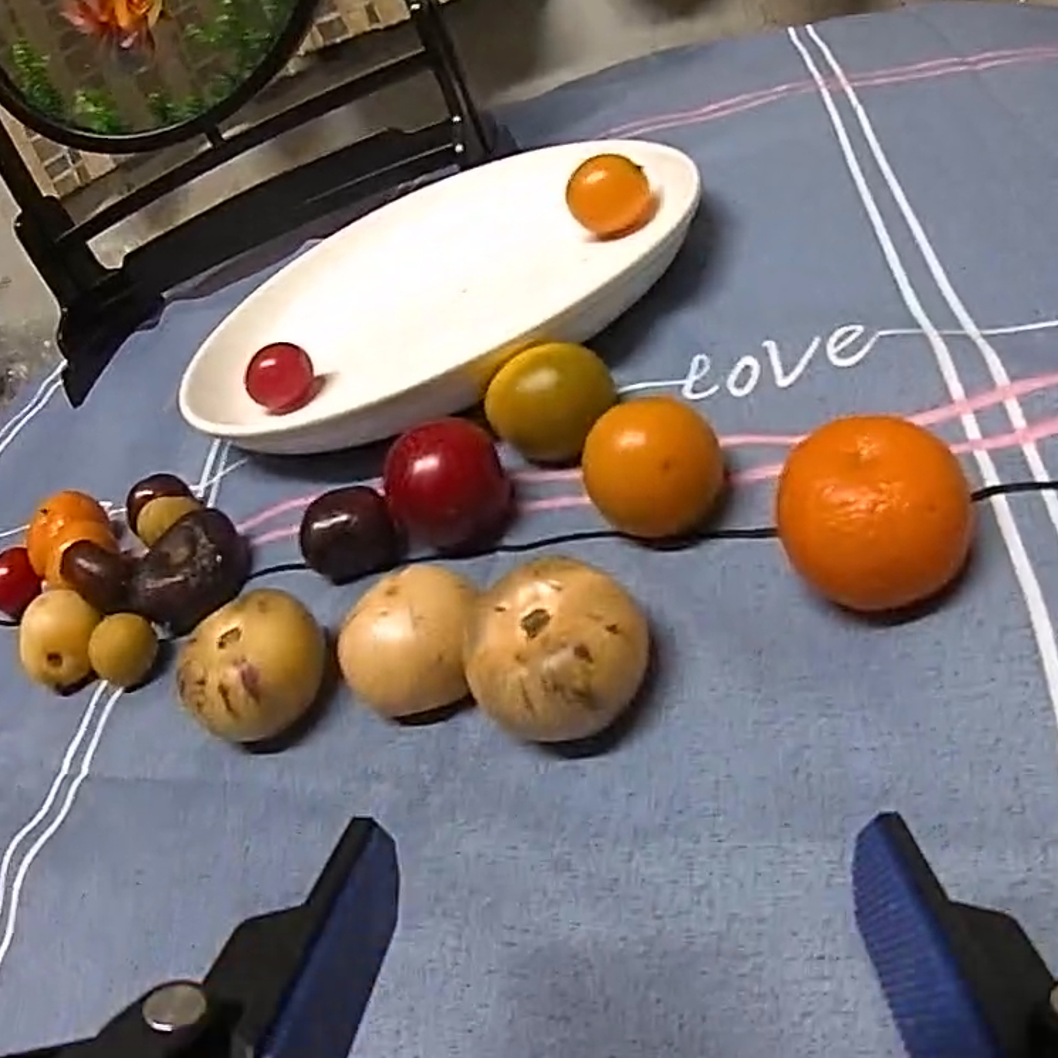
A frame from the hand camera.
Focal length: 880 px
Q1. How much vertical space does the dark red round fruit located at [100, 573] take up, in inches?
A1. 1.2 inches

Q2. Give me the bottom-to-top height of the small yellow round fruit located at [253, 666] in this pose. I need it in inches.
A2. 1.0 inches

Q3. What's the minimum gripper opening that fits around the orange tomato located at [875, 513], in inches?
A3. 1.7 inches

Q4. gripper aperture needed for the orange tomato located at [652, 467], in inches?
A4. 1.5 inches

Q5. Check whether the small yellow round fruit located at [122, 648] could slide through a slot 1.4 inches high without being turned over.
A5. yep

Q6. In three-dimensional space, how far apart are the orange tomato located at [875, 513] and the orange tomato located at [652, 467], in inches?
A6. 2.5 inches

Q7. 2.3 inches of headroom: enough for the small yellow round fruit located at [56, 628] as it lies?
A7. yep

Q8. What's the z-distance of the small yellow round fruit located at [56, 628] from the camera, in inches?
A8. 10.9 inches

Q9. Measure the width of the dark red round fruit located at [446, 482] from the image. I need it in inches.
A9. 1.4 inches

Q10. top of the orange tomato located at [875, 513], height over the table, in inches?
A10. 1.1 inches

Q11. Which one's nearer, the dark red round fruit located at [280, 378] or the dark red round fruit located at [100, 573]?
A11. the dark red round fruit located at [100, 573]

